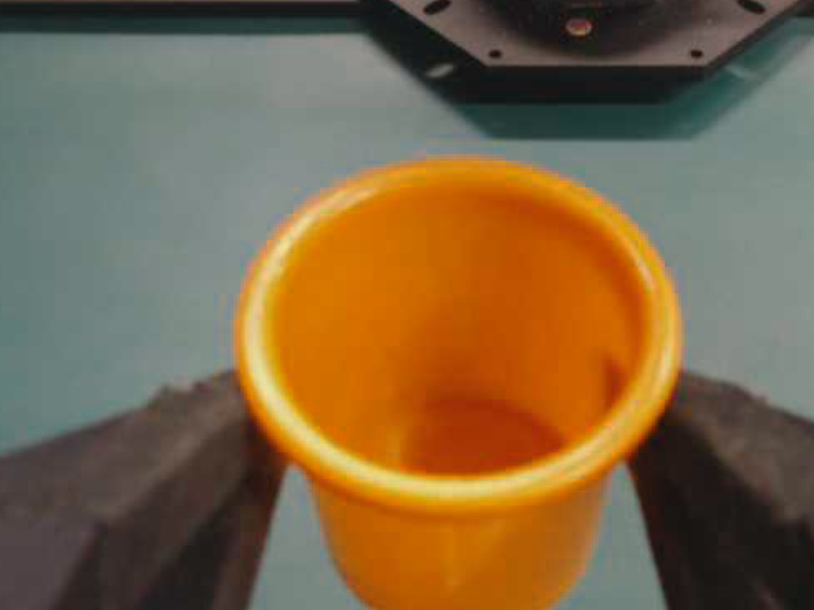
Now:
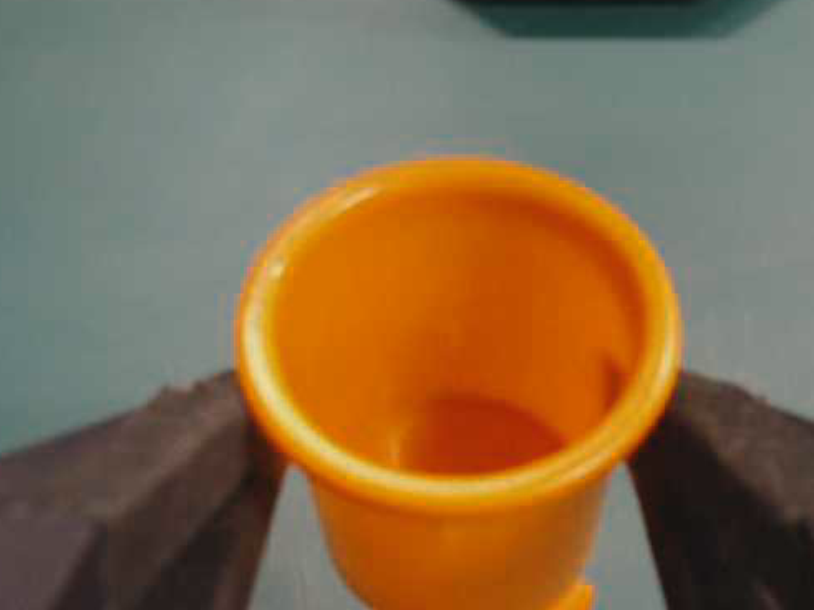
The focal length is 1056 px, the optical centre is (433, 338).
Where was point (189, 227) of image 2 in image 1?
[200, 334]
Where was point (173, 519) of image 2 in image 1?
on the gripper
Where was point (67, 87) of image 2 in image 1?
[81, 190]
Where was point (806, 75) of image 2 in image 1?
[769, 175]
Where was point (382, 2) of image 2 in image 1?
[374, 101]
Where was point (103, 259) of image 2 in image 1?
[121, 366]
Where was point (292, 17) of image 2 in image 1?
[290, 117]
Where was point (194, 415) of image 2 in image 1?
on the gripper
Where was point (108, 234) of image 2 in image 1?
[125, 341]
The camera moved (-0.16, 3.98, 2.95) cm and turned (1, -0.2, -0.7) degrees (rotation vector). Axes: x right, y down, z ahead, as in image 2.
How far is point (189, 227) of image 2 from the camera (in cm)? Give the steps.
In image 1: (200, 334)
Lens distortion: small
Corrected for the turn = (200, 334) rotated by (-1, 0.2, 0.7) degrees = (204, 350)
Shift in y = 350 - 227 = 123 px
Pixels from centre = 350 - 338 = 12 px
Depth = (focal length * move down - pixels from centre * move ahead) / shift = (1056 * 3.98 - 12 * 2.95) / 123 = (4202.88 - 35.4) / 123 = 4167.48 / 123 = 33.9 cm
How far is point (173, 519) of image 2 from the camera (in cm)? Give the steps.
In image 1: it moves with the camera, so can't triangulate
Depth ~ 11.5 cm
